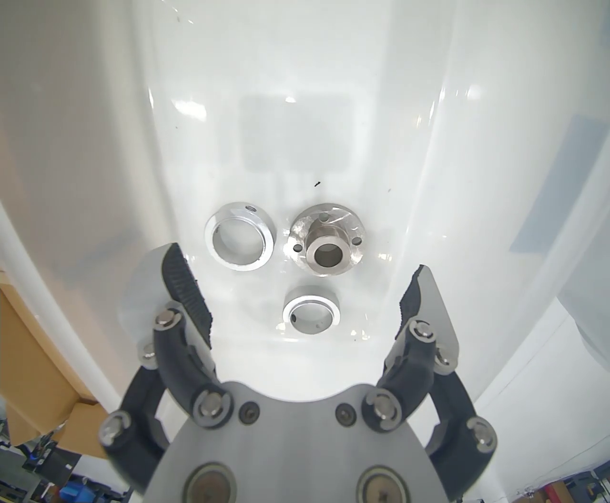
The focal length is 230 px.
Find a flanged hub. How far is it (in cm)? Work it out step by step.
Position in the image: (305, 228)
Edge pixels: (290, 231), (364, 249)
Size in the image = √((364 - 290)² + (249 - 231)²) = 76 px
Real size ≈ 5.5 cm
Depth = focal length · real size / size in the image = 230 · 5.5 / 76 = 16.6 cm
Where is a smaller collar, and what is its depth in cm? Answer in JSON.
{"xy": [310, 296], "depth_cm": 18.6}
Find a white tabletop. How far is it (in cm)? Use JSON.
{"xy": [334, 118], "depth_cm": 13.3}
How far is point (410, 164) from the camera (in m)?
0.143
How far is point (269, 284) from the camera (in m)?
0.195
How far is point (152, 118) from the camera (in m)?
0.135
